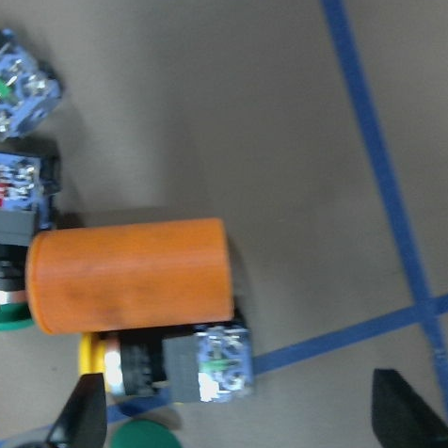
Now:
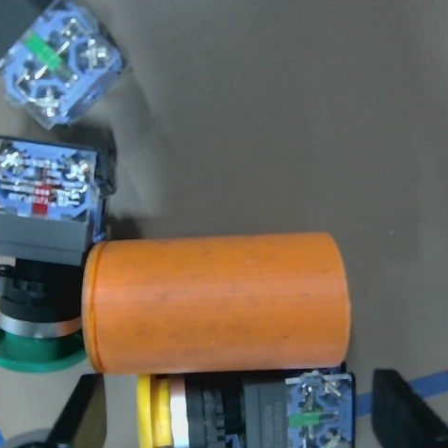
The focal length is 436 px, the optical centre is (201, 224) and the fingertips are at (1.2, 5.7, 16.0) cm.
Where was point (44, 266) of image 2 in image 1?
[2, 247]
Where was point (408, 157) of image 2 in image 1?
[287, 161]
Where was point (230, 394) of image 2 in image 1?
[155, 348]
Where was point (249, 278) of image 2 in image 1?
[153, 252]
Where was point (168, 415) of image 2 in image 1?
[104, 366]
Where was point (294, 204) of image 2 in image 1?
[201, 198]
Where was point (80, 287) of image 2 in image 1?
[25, 263]
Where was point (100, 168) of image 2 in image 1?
[44, 171]
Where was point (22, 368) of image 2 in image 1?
out of view
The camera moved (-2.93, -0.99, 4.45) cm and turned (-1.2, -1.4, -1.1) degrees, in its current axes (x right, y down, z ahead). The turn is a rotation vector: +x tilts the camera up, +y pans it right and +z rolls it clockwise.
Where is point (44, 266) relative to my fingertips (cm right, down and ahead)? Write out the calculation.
In image 1: (2, 247)
Lens distortion: small
With the camera's turn undone = (2, 247) rotated by (1.2, 1.4, 1.1) degrees = (15, 234)
Disparity in y = 234 - 266 = -32 px
Pixels from centre = 234 - 224 = 10 px
Depth = (focal length · move down - pixels from centre · move ahead) / disparity = (436 · (-0.99) - 10 · 4.45) / (-32) = (-431.64 - 44.5) / (-32) = -476.14 / (-32) = 14.9 cm
Right of the camera = (x - centre x) · depth / focal length = (44 - 201) · 14.9 / 436 = -5.4 cm
Down from the camera = (y - centre y) · depth / focal length = (266 - 224) · 14.9 / 436 = 1.4 cm
Offset = (right, down, depth) - fingertips = (-5.4, 1.4, 14.9) - (1.2, 5.7, 16.0) = (-6.6, -4.3, -1.1) cm
Would the fingertips close on that exact spot? no
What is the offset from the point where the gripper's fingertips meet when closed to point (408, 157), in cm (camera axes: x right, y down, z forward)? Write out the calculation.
In image 1: (287, 161)
Lens distortion: small
With the camera's turn undone = (287, 161) rotated by (1.2, 1.4, 1.1) degrees = (300, 153)
Disparity in x = 300 - 408 = -108 px
Pixels from centre = 300 - 201 = 99 px
Depth = (focal length · move right - pixels from centre · move ahead) / disparity = (436 · (-2.93) - 99 · 4.45) / (-108) = (-1277.48 - 440.55) / (-108) = -1718.03 / (-108) = 15.9 cm
Right of the camera = (x - centre x) · depth / focal length = (408 - 201) · 15.9 / 436 = 7.5 cm
Down from the camera = (y - centre y) · depth / focal length = (157 - 224) · 15.9 / 436 = -2.4 cm
Offset = (right, down, depth) - fingertips = (7.5, -2.4, 15.9) - (1.2, 5.7, 16.0) = (6.3, -8.1, -0.1) cm
Would the fingertips close on that exact spot? no
